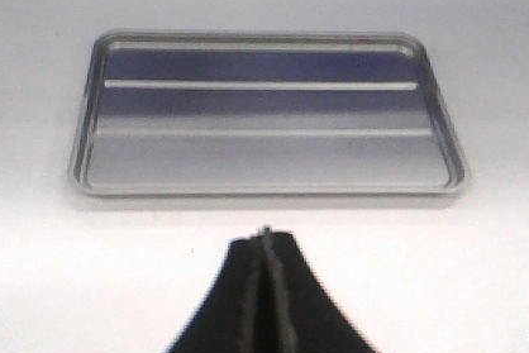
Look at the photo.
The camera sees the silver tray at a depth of forty centimetres.
